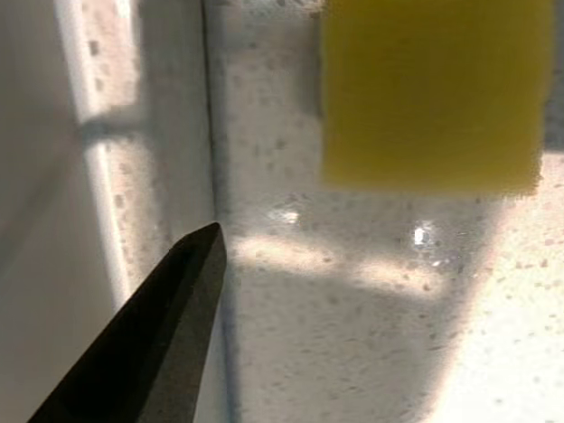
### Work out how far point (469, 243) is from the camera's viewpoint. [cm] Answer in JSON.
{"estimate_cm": 17.9}

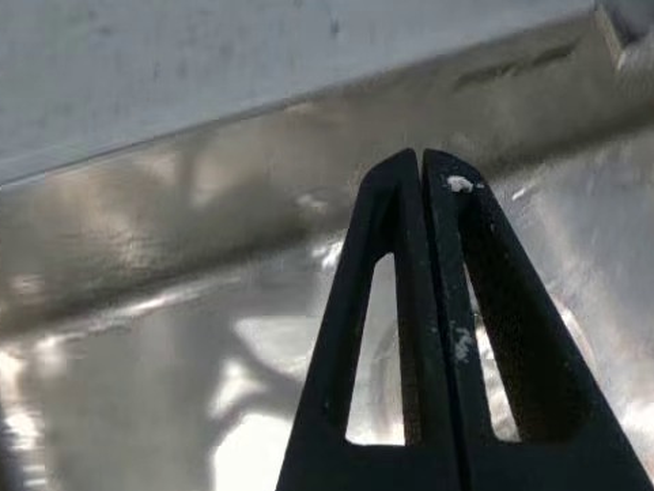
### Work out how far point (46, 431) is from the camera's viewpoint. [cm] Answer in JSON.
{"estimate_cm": 43.6}

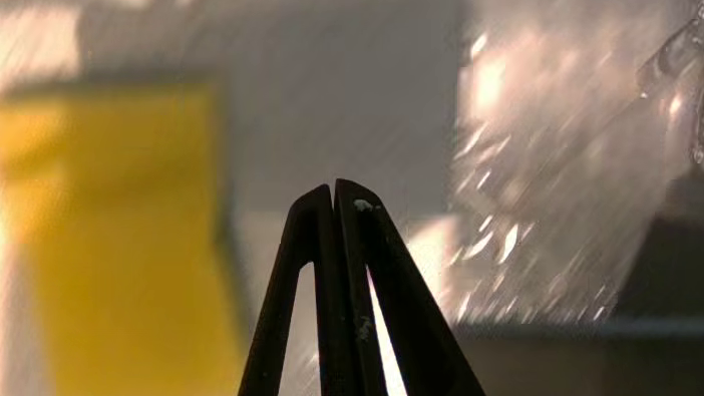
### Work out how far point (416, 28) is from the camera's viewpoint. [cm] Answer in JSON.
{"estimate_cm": 16.5}

